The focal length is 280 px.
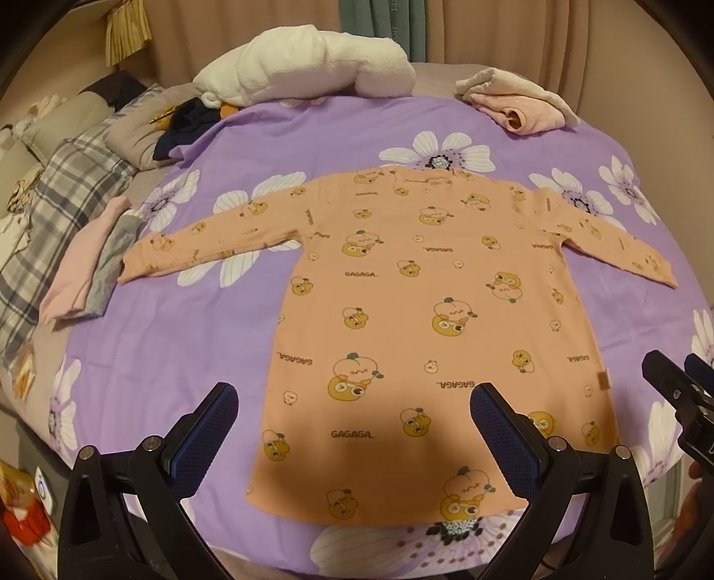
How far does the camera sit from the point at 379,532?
0.539 feet

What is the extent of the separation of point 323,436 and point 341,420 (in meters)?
0.02

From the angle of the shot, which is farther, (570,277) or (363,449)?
(570,277)

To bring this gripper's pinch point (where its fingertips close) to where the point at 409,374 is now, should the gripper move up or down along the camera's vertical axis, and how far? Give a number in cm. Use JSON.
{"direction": "down", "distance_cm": 2.6}

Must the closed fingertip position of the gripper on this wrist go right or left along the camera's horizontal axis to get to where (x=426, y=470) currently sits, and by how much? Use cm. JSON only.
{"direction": "right", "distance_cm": 5.6}

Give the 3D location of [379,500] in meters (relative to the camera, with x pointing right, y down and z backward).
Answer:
(0.018, 0.153, -0.179)

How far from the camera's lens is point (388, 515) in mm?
171

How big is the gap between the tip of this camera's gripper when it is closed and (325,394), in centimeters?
11.4

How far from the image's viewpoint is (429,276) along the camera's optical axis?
11.65 inches

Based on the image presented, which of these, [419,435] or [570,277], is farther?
[570,277]

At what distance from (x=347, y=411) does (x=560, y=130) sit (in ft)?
2.60

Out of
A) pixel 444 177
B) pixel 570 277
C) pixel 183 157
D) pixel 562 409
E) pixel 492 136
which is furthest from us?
pixel 183 157

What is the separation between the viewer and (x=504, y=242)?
31.9 centimetres

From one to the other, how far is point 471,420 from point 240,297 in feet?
0.90

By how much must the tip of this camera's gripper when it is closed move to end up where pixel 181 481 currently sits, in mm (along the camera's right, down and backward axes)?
(-52, 17, 73)

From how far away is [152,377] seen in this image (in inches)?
9.91

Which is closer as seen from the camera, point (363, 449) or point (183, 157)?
point (363, 449)

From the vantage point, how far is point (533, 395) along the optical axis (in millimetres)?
211

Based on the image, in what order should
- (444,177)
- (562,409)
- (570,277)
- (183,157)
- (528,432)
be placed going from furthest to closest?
(183,157), (444,177), (570,277), (562,409), (528,432)

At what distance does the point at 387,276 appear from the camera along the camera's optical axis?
30.0cm

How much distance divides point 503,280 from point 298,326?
0.23m

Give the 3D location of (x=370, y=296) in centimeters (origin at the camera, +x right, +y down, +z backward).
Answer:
(1.4, -1.0, -28.6)

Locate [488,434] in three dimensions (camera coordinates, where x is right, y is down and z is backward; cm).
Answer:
(5.1, 5.0, -9.0)

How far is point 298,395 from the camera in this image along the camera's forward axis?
0.763 feet

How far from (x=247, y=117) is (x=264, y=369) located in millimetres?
571

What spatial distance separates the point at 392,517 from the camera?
0.17 metres

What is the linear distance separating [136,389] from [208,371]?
115 millimetres
